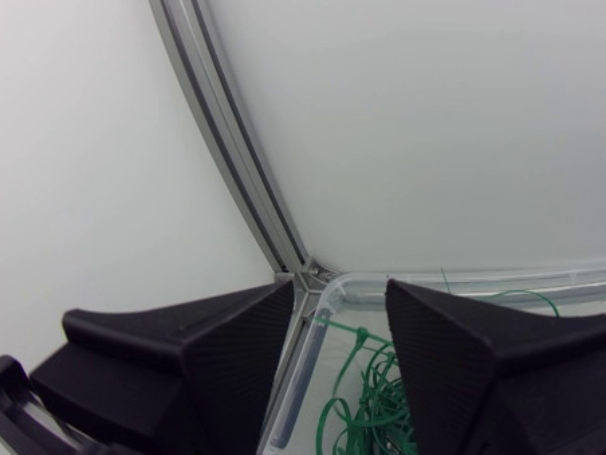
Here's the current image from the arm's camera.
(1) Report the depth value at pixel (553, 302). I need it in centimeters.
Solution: It's about 29.4 cm away.
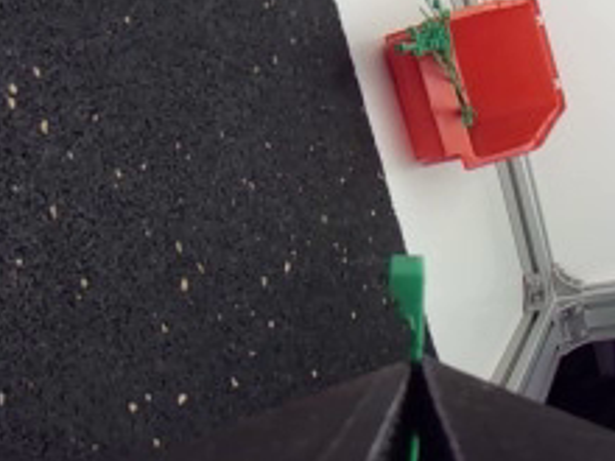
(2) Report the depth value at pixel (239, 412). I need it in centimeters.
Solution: It's about 34.6 cm away.
